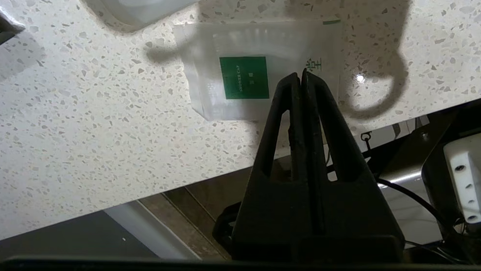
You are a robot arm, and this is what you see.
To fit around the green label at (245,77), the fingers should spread 0.028m.
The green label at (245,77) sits 0.195m from the camera.
